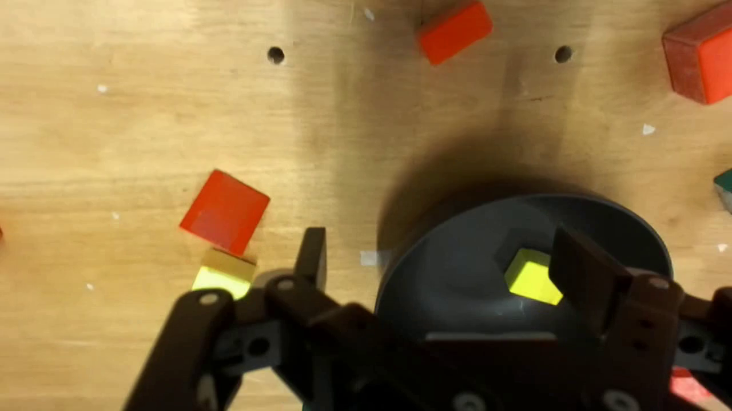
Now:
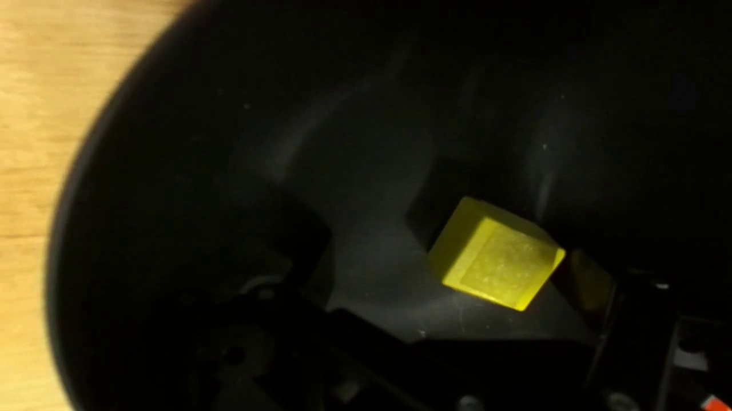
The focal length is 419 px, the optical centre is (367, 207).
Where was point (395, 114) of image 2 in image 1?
[487, 219]
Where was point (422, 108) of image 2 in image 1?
[501, 218]
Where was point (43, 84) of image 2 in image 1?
[342, 204]
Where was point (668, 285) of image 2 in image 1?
on the gripper
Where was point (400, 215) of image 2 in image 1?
[485, 263]
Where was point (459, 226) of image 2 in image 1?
[515, 273]
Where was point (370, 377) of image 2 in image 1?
on the gripper
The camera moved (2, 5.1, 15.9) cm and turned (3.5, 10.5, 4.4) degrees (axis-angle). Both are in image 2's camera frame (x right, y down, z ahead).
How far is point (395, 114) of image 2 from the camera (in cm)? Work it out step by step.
Match in image 1: (487, 219)
Lens distortion: small
With the camera's turn undone = (487, 219) rotated by (-3.5, -10.5, -4.4) degrees = (409, 238)
Parallax in y = 238 − 114 = 124 px
Pixels from centre = 238 − 207 = 31 px
Depth = (focal length × move down − pixels from centre × move ahead) / parallax = (419 × 5.1 − 31 × 15.9) / 124 = (2136.9 − 492.9) / 124 = 1644 / 124 = 13.3 cm
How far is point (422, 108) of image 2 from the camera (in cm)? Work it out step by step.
Match in image 1: (501, 218)
Lens distortion: small
With the camera's turn undone = (501, 218) rotated by (-3.5, -10.5, -4.4) degrees = (422, 236)
Parallax in y = 236 − 108 = 128 px
Pixels from centre = 236 − 207 = 29 px
Depth = (focal length × move down − pixels from centre × move ahead) / parallax = (419 × 5.1 − 29 × 15.9) / 128 = (2136.9 − 461.1) / 128 = 1675.8 / 128 = 13.1 cm
